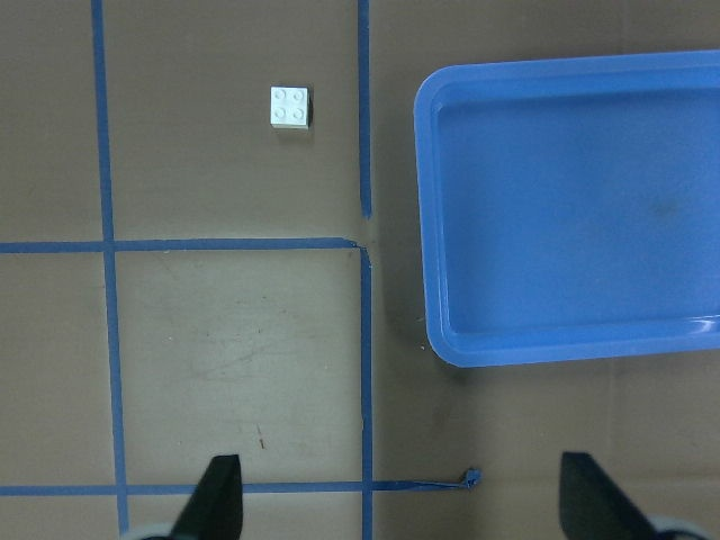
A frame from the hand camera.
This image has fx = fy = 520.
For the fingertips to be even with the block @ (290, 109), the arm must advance 33.1 cm.
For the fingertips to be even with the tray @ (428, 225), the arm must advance 30.8 cm.
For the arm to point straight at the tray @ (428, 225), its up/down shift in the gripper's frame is 6.6 cm up.
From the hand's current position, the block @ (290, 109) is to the left.
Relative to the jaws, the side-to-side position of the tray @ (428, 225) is 4.5 cm right.
